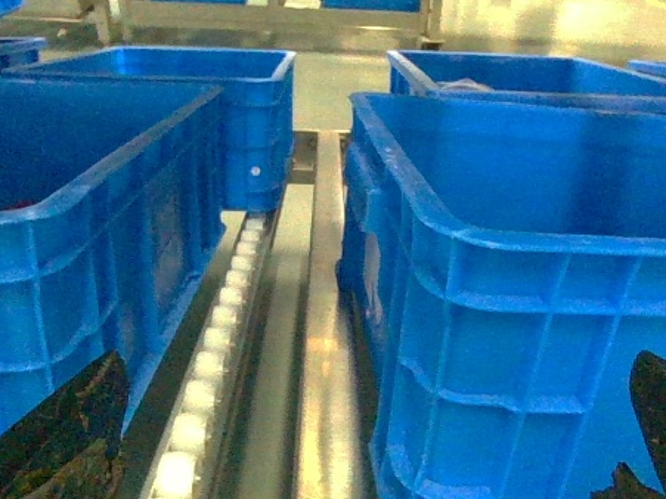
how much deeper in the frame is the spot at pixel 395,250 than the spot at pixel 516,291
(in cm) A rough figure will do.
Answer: 8
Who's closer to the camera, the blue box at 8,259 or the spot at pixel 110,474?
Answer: spot at pixel 110,474
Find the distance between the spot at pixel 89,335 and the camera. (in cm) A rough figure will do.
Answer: 30
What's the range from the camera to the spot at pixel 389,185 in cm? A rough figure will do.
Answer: 31
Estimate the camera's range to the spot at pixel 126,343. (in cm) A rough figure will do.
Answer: 37
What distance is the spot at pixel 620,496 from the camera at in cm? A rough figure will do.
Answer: 9
